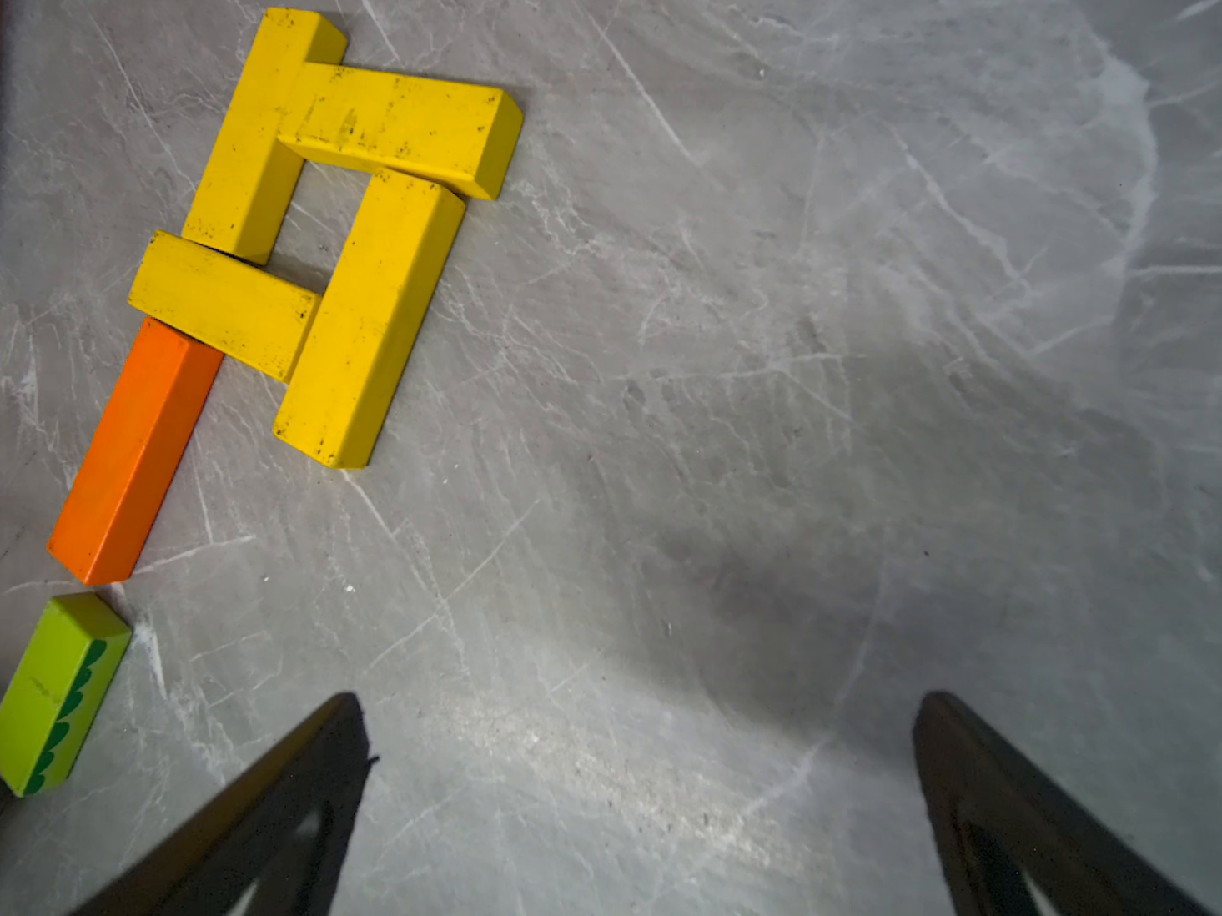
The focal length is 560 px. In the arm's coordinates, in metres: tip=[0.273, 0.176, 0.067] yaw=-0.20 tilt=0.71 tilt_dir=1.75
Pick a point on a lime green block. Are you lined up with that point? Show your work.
Lime green block: pixel (42, 722)
Spot straight below the gripper: (707, 652)
Error right in the picture ~ -0.235 m
Error up in the picture ~ -0.037 m
Picture right, in the arm's axes = (cos(yaw), sin(yaw)) = (cos(-0.20), sin(-0.20)) = (0.980, -0.199)
Picture up, in the arm's axes = (-sin(yaw), cos(yaw)) = (0.199, 0.980)
Move = error right * picture right + error up * picture up = -0.235 * (0.980, -0.199) + (-0.037) * (0.199, 0.980) = (-0.238, 0.011) m
Goal = tip + move = (0.273, 0.176) + (-0.238, 0.011) = (0.035, 0.187) m
Length of the move = sqrt((-0.238)**2 + 0.011**2) = 0.238 m
Lined up (within 0.02 m)? 0.238 >= 0.02, so no
